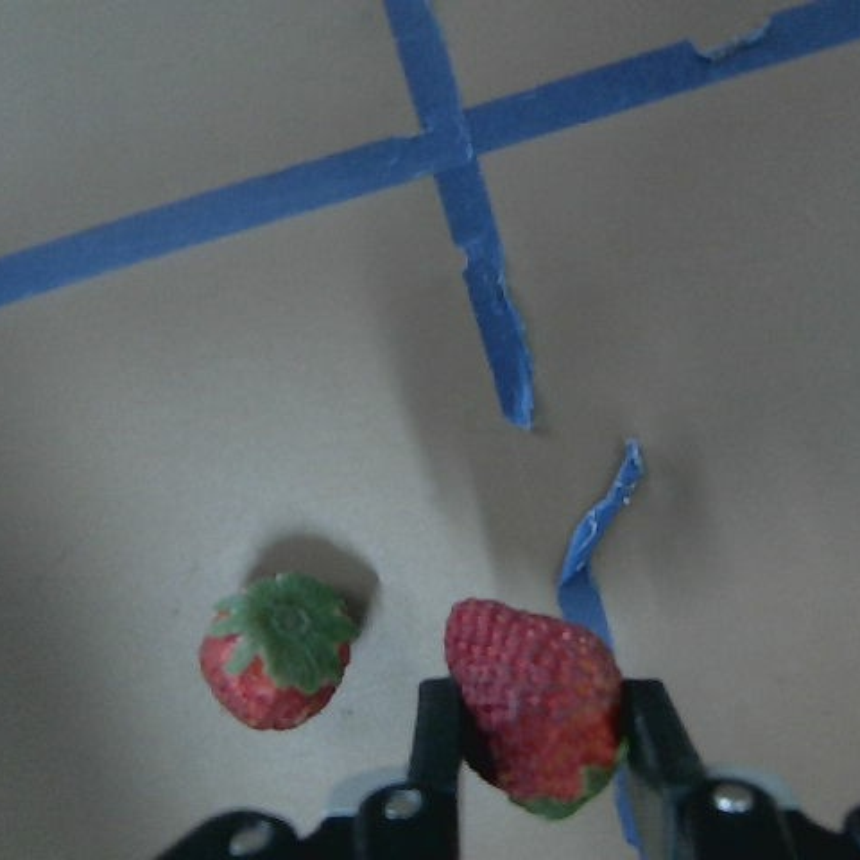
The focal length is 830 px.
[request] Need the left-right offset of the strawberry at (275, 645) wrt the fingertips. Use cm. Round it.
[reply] 5 cm to the left.
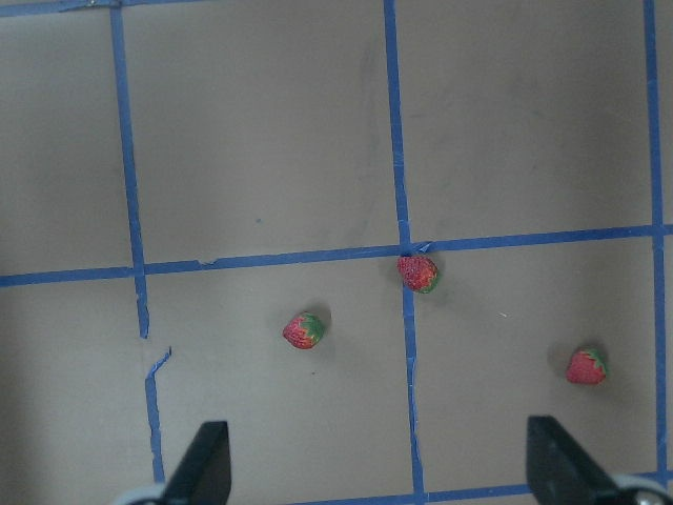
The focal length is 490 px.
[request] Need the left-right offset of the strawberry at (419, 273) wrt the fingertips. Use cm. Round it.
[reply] 5 cm to the right.
